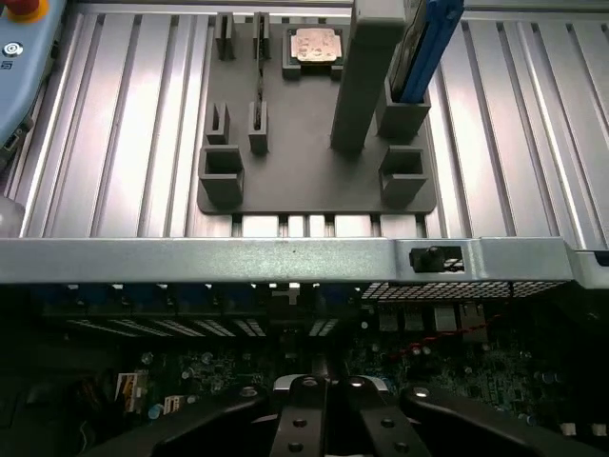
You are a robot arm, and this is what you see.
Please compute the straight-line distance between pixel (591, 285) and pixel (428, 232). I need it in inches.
6.9

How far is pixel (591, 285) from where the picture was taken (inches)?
5.9

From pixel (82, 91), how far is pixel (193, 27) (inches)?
5.4

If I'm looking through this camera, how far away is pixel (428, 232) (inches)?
12.7

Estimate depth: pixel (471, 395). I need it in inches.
10.2

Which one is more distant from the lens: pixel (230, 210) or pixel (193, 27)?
pixel (193, 27)

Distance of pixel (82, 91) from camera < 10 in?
No.

